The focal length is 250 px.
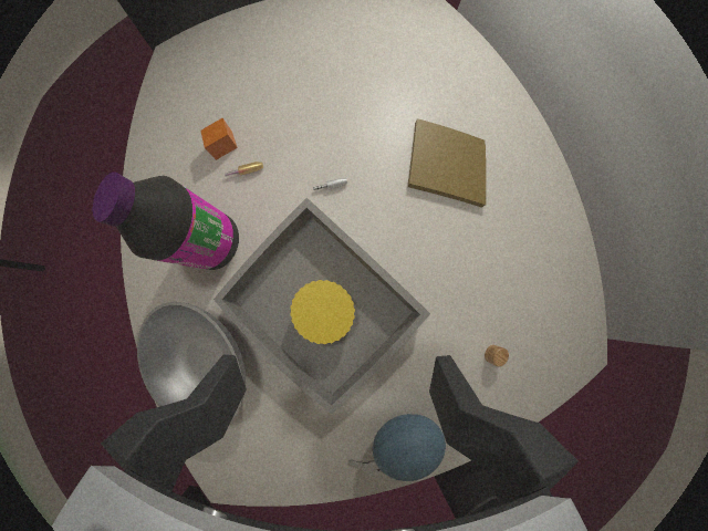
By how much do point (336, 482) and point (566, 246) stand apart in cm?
41.3

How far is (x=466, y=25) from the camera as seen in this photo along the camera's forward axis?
286 millimetres

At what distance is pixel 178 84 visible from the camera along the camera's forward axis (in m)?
0.252

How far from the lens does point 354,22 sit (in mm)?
273

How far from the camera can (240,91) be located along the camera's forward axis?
251mm

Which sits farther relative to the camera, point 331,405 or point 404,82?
point 404,82

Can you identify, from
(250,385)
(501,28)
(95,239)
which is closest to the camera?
(250,385)

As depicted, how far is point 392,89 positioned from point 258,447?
0.455 metres

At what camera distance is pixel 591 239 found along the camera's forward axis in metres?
0.251

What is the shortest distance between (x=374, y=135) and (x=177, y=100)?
306 mm

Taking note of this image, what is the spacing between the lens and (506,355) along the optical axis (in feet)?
0.690

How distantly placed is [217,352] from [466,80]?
471 mm

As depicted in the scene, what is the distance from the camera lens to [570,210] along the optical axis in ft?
0.828

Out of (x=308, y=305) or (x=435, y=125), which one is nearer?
(x=308, y=305)

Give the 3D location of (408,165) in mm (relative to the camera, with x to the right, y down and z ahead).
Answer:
(58, -107, 246)

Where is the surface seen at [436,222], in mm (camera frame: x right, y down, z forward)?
(84, -43, 241)

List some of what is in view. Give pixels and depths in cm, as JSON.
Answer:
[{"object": "bottle", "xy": [166, 221], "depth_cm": 12.4}, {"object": "cylinder", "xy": [497, 355], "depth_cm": 21.0}, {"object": "bowl", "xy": [181, 350], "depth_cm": 21.4}, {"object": "tray", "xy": [300, 264], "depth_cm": 22.9}, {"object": "cap", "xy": [322, 312], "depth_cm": 19.7}, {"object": "ball", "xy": [408, 447], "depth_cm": 16.0}]

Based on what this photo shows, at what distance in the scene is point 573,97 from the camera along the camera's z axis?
0.824 ft
